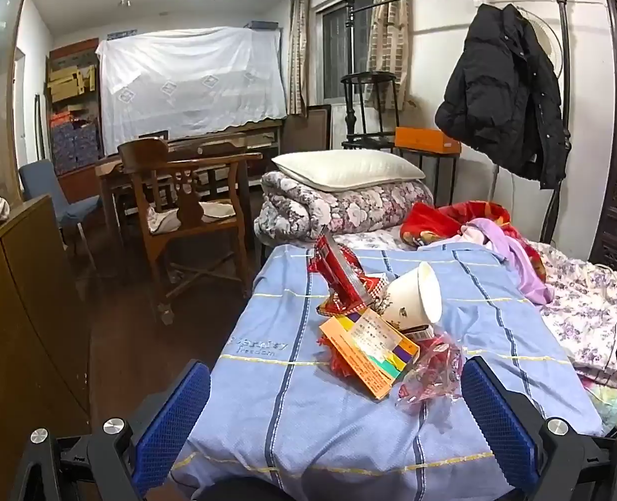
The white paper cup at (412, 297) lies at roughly 31.9 centimetres from the camera.
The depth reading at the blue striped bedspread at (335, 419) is 28.5 centimetres.
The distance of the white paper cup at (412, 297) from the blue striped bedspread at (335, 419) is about 15.6 centimetres.
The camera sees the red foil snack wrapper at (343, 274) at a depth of 34.5 centimetres.
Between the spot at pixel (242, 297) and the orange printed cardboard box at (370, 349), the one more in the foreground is the orange printed cardboard box at (370, 349).
